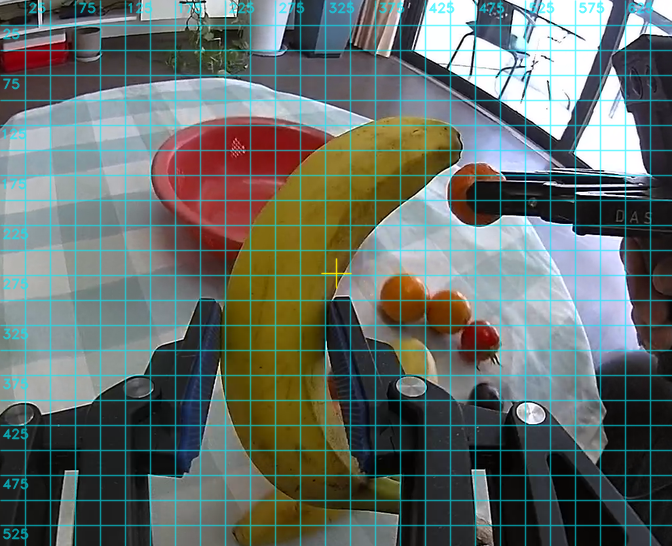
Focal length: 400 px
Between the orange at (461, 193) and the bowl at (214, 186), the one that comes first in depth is the orange.
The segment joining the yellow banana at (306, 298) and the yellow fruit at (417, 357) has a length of 15.8 cm.
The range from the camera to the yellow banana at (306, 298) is 10.6 cm.
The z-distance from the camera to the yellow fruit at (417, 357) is 24.5 cm.
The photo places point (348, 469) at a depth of 10.9 cm.
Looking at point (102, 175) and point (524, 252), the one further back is point (524, 252).
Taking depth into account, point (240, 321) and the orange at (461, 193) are 15.9 cm apart.
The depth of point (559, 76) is 228.8 cm.
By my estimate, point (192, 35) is 159.2 cm from the camera.
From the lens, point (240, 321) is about 10.6 cm away.
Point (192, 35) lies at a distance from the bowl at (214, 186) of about 169.5 cm.
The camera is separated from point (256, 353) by 10.3 cm.
